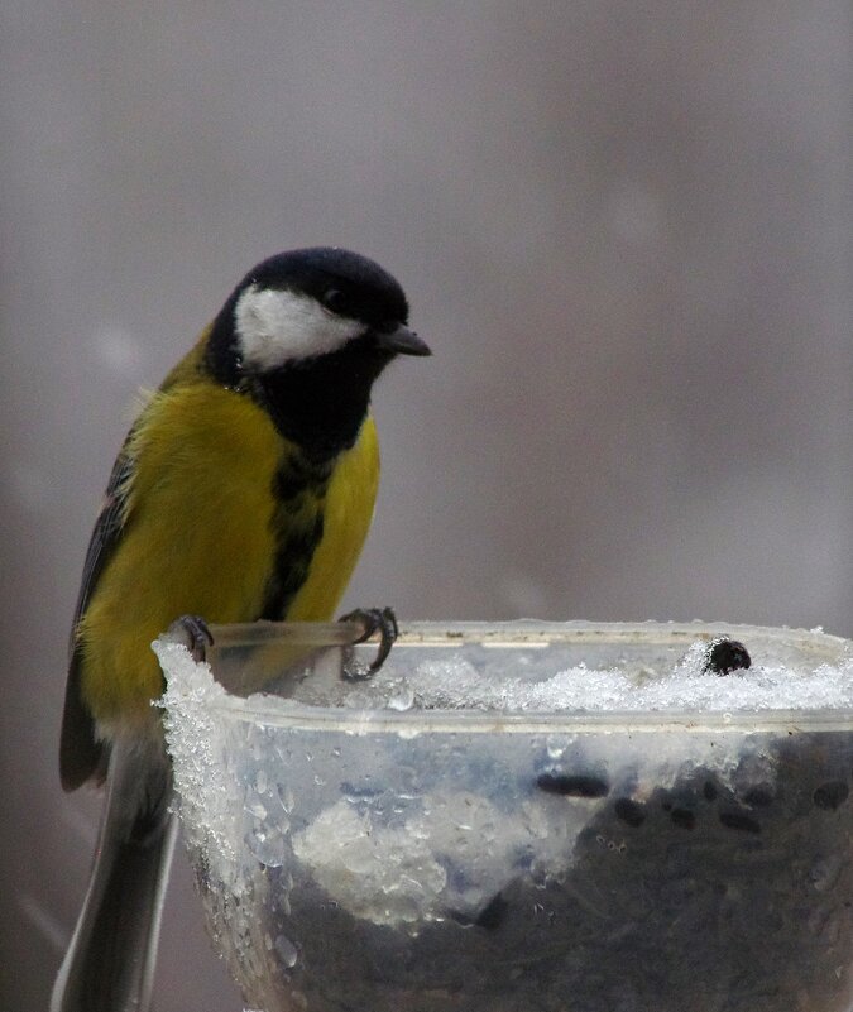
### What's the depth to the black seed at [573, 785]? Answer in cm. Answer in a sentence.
The range from the camera to the black seed at [573, 785] is 34.0 cm.

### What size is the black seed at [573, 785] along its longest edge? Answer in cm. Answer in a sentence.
The longest visible dimension of the black seed at [573, 785] is 1.2 cm.

